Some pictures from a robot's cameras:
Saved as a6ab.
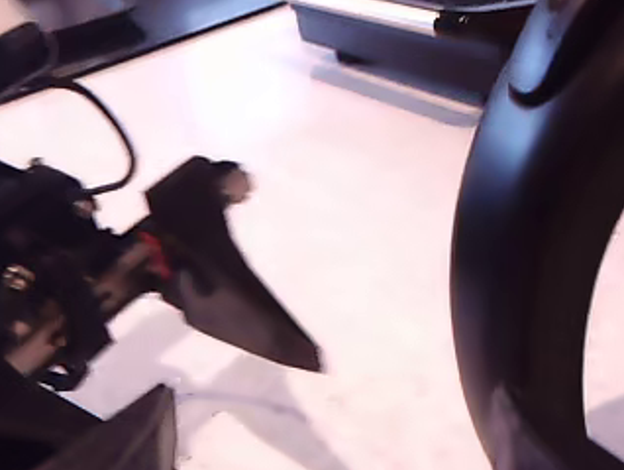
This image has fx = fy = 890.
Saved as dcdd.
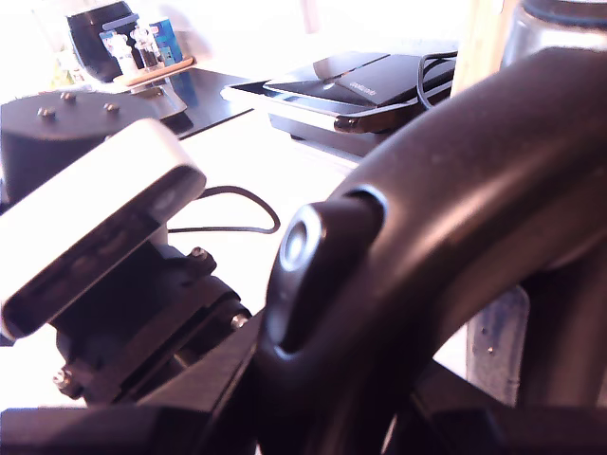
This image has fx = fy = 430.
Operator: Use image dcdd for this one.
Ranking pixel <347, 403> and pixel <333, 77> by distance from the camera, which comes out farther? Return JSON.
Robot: {"estimate": "pixel <333, 77>"}
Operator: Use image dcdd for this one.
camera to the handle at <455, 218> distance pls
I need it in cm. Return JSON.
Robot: {"estimate_cm": 7.3}
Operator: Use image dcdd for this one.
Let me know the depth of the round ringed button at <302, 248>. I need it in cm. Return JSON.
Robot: {"estimate_cm": 8.0}
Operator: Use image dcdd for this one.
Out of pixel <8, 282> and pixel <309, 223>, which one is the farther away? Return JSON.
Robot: {"estimate": "pixel <8, 282>"}
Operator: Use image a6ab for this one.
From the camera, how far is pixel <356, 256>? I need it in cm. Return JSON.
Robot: {"estimate_cm": 53.2}
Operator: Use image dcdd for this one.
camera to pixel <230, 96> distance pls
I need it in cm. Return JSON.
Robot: {"estimate_cm": 61.3}
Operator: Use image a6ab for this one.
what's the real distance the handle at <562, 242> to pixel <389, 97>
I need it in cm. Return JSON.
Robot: {"estimate_cm": 57.7}
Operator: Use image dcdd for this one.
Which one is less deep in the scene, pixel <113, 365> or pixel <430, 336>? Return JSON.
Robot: {"estimate": "pixel <430, 336>"}
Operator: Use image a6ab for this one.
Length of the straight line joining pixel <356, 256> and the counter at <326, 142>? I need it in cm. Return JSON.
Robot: {"estimate_cm": 17.5}
